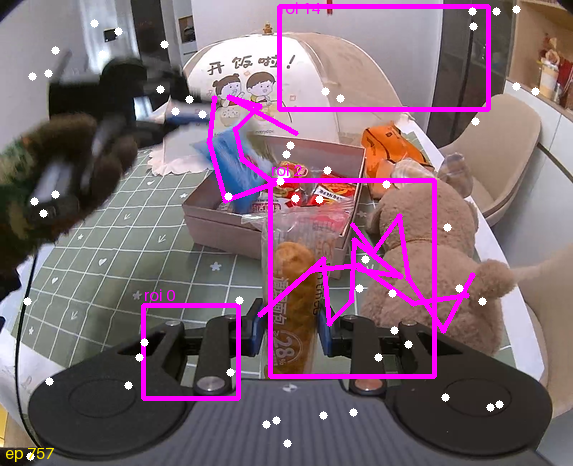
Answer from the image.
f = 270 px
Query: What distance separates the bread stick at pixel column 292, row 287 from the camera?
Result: 0.111m
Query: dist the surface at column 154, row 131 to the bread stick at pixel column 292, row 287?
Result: 0.261m
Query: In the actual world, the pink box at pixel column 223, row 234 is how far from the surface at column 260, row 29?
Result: 1.890m
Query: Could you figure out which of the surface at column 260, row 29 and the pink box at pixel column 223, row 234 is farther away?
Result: The surface at column 260, row 29
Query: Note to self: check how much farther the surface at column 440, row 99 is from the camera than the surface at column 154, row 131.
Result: 1.277m
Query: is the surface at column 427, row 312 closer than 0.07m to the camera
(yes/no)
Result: No
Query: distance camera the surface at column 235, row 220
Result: 0.294m
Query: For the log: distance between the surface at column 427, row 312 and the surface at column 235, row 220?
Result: 0.217m
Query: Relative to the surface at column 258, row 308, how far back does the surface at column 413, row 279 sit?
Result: 0.067m
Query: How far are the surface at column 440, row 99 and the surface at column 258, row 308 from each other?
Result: 2.123m
